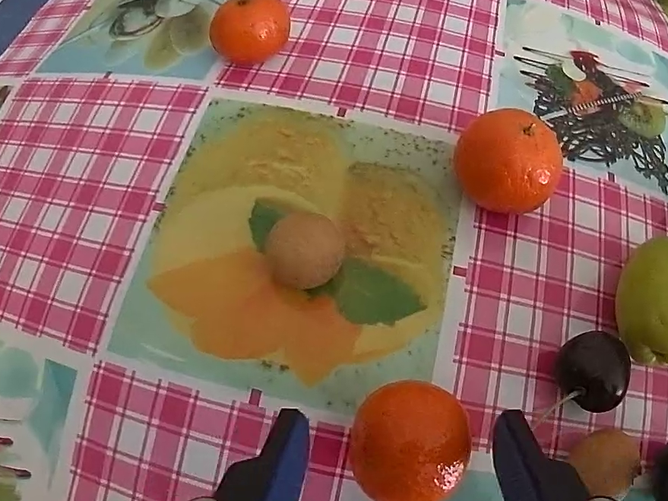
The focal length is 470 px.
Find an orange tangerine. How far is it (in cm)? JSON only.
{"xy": [411, 445], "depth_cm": 11.5}
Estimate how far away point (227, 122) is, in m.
0.176
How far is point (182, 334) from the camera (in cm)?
14.7
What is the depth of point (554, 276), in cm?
17.2
